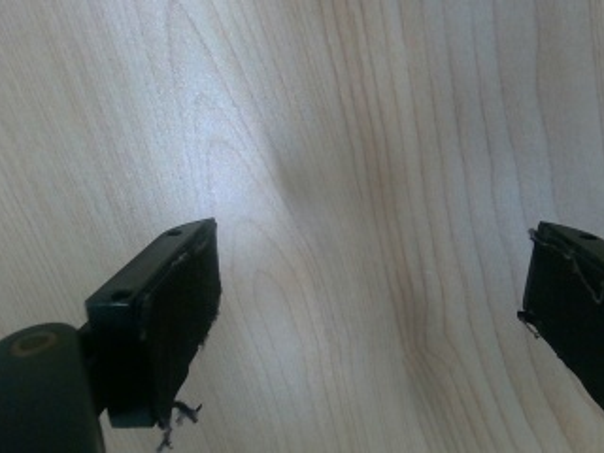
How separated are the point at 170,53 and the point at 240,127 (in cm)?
3.3

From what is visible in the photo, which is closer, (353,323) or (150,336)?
(150,336)

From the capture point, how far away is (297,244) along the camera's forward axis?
15.3 centimetres

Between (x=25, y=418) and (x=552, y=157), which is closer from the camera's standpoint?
(x=25, y=418)

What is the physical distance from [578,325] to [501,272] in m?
0.075

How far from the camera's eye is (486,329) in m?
0.157

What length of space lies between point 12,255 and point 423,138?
0.159 meters

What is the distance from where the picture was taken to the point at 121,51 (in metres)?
0.140

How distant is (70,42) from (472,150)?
0.140 meters

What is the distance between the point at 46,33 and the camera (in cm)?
14.0

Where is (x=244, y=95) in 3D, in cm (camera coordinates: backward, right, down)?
(-14.1, -1.9, -4.5)

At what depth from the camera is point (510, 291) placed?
15.2 centimetres

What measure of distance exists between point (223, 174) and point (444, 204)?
0.080 meters

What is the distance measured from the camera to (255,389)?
171mm

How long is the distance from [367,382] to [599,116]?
13.1 centimetres

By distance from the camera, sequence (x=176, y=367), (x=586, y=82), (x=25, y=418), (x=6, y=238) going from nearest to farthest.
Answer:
(x=25, y=418) < (x=176, y=367) < (x=586, y=82) < (x=6, y=238)

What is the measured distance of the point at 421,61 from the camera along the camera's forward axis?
0.436 feet

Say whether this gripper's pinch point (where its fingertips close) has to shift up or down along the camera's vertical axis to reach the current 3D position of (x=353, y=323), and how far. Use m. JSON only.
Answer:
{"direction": "down", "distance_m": 0.032}

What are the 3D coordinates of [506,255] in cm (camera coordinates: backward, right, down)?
(-14.8, 7.7, 1.1)

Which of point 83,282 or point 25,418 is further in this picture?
point 83,282

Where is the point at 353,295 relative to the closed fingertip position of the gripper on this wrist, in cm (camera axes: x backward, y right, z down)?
(-4.6, 0.3, 2.0)

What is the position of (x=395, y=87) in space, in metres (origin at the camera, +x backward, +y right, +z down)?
(-0.136, 0.032, -0.047)

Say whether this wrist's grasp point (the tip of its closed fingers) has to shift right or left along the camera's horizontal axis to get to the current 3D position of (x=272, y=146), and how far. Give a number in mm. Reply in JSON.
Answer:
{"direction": "left", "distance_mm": 27}

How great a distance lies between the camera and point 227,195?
151 millimetres

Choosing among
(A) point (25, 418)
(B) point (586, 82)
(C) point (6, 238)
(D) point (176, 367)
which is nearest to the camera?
(A) point (25, 418)

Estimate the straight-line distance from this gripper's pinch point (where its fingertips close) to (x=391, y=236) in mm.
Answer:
42

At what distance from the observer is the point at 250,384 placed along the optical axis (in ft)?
0.560
